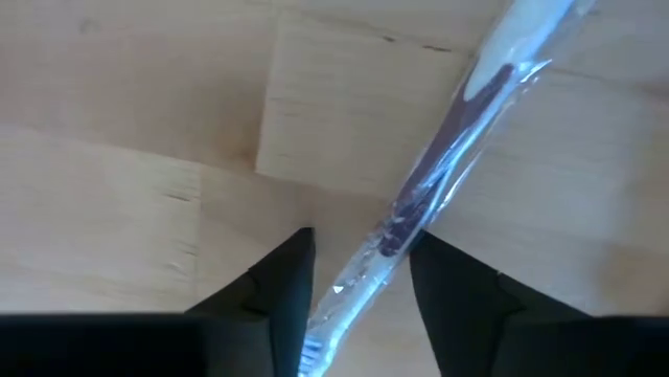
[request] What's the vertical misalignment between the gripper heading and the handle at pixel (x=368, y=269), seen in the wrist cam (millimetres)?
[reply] down 8 millimetres
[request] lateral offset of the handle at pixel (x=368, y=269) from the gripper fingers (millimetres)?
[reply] right 1 millimetre
